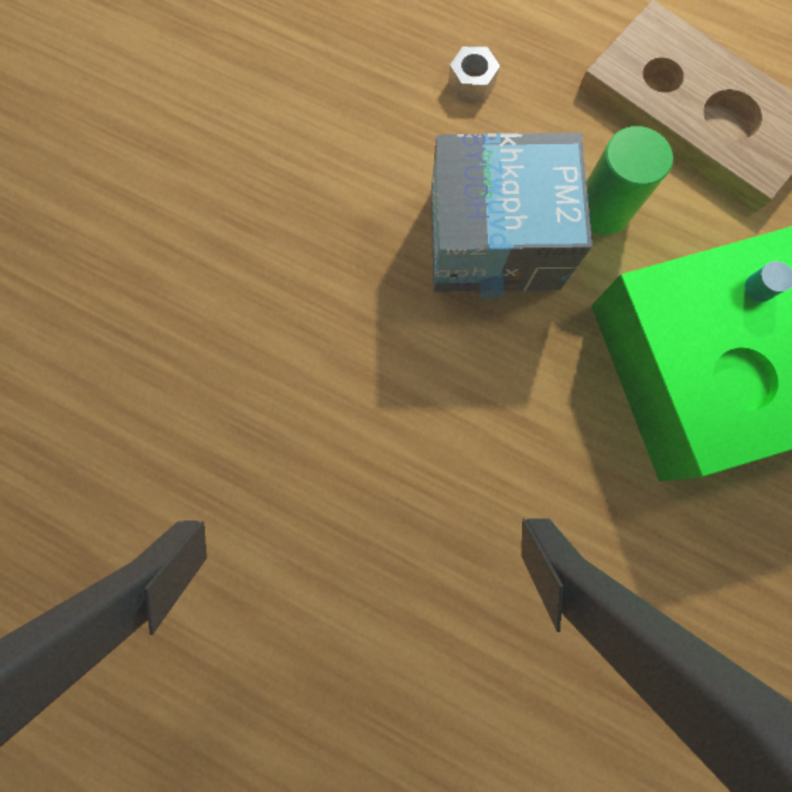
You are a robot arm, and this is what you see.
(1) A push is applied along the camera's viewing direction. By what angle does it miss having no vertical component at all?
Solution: 78°
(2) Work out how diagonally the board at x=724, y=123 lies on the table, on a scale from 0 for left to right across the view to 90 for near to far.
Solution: 41°
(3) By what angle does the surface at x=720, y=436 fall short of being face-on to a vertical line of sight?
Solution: 0°
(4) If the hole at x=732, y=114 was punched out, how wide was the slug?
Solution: 0.034 m
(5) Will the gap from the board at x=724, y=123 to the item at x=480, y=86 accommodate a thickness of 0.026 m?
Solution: Yep
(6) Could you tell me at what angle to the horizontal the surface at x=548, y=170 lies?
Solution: 0°
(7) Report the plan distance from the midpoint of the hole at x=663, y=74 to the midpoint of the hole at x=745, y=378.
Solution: 0.193 m
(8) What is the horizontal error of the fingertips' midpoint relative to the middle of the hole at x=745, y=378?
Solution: 0.186 m
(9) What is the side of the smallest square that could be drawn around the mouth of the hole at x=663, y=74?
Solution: 0.024 m
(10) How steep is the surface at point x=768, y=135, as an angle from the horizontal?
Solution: 0°
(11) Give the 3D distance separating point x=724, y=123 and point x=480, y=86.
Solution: 0.150 m
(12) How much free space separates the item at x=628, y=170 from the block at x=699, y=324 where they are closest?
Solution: 0.038 m
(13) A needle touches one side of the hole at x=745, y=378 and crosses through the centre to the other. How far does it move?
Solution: 0.030 m
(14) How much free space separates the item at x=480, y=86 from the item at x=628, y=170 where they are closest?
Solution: 0.084 m
